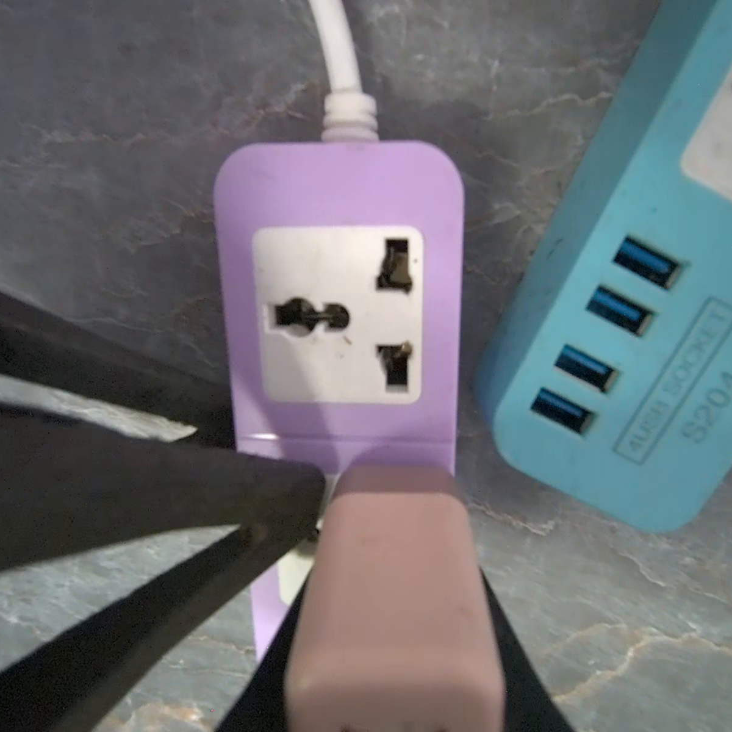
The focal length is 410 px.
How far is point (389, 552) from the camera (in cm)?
6.5
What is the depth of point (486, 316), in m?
0.112
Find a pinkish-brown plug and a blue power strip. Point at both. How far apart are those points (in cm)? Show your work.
Pinkish-brown plug: at (394, 583), depth ~ 6.0 cm
Blue power strip: at (686, 318), depth ~ 7.9 cm
Difference in the image plane ~ 6.7 cm
Depth difference = 7.9 - 6.0 = 1.9 cm
Total distance = sqrt(difference in the image plane**2 + depth difference**2) = sqrt(6.7**2 + 1.9**2) = 7.0 cm
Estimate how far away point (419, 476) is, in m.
0.082
